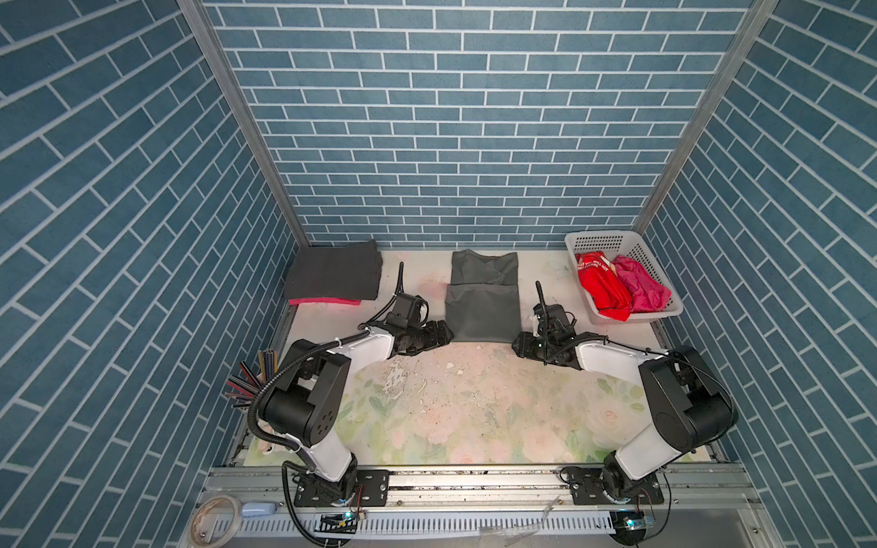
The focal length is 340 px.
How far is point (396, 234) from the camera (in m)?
1.224
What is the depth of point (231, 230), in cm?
85.1
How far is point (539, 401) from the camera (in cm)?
88.6
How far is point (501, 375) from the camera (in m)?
0.930
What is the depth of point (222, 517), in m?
0.719
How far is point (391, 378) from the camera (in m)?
0.920
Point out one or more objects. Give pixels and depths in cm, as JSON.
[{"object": "white plastic laundry basket", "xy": [577, 243], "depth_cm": 116.4}, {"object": "aluminium base rail", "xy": [411, 489], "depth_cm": 76.5}, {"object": "white ventilation grille strip", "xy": [219, 525], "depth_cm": 71.3}, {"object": "roll of clear tape", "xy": [236, 523], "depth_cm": 69.8}, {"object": "folded dark grey t shirt", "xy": [356, 265], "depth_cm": 112.8}]
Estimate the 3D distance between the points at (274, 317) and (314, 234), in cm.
33.7
